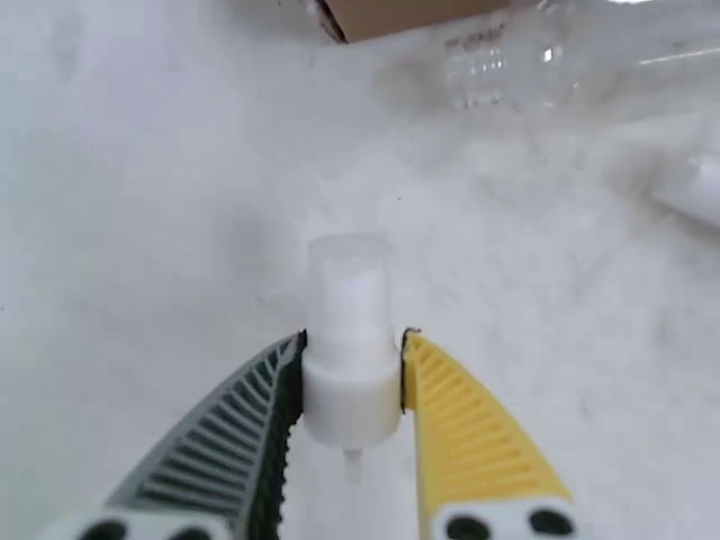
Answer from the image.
what depth is the surface at 677,339 at
Tell me briefly. Answer: About 6.7 inches.
Tell me how much more distant the surface at 663,510 is than the surface at 145,474. Tell me briefly. Answer: The surface at 663,510 sits 3.3 inches further back.
need distance the surface at 288,81 to the surface at 677,339
Tell me briefly. Answer: Around 6.7 inches.
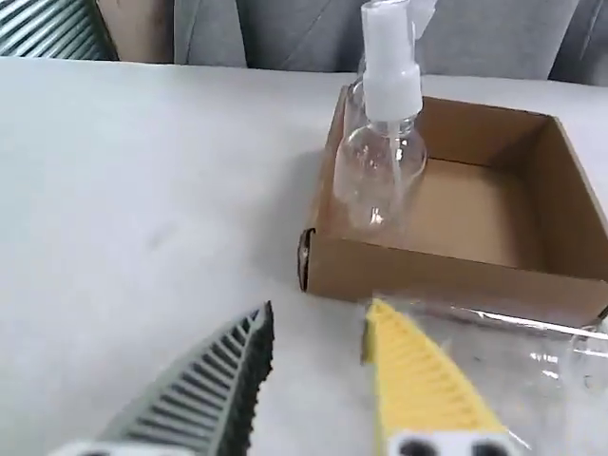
what depth is the surface at 556,426 at
Tell me briefly. Answer: About 8.7 inches.
Tell me how much more distant the surface at 605,61 is than the surface at 25,341. Tell me briefly. Answer: The surface at 605,61 sits 9.5 inches further back.
need distance the surface at 294,423 to the surface at 502,307
Tell me briefly. Answer: Around 5.4 inches.
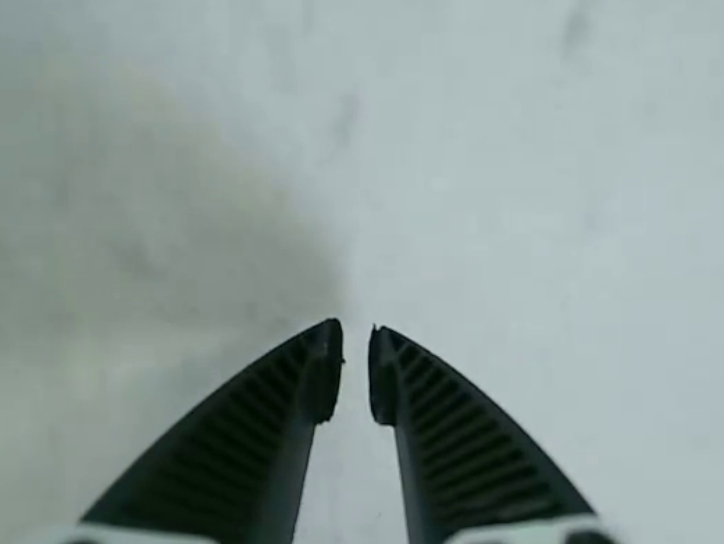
what depth is the surface at 320,142 at
Tell me briefly. Answer: About 5.5 inches.
Tell me how much more distant the surface at 603,504 is than the surface at 204,127. Tell me briefly. Answer: The surface at 603,504 sits 2.3 inches further back.
need distance the surface at 248,278 to the surface at 549,81
Tell me briefly. Answer: Around 3.3 inches.
